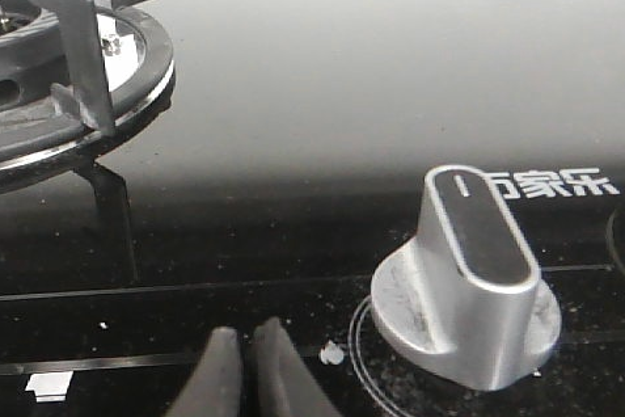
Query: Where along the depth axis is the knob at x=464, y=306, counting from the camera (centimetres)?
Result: 13.3 cm
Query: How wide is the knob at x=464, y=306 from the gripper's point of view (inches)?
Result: 1.6 in
